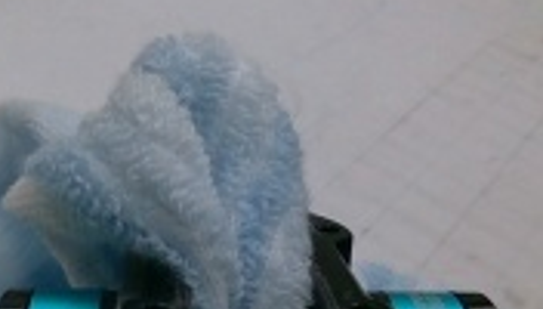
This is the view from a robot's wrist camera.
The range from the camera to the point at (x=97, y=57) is 12.3 in.
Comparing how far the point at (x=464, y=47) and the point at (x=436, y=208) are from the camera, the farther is the point at (x=464, y=47).
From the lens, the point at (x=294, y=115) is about 12.2 in away.
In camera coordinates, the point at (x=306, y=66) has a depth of 13.7 in.
